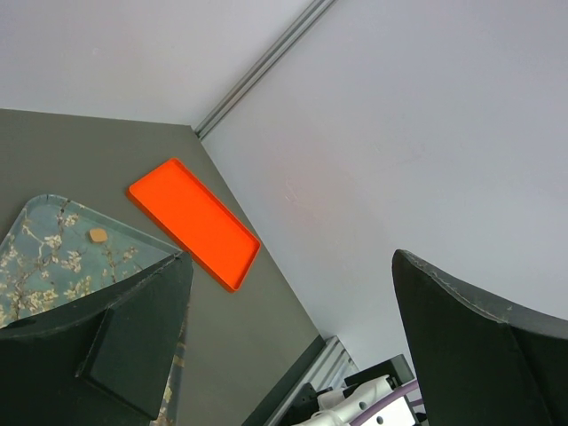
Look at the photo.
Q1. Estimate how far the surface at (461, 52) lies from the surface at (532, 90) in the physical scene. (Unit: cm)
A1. It's about 16.0 centimetres.

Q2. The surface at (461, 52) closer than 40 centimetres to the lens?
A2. No.

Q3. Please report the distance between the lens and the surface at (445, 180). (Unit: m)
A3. Around 0.790 metres.

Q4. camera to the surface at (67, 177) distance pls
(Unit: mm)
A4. Its depth is about 633 millimetres.

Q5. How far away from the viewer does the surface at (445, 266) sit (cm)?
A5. Looks like 81.7 centimetres.

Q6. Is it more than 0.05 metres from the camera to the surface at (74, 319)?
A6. Yes.

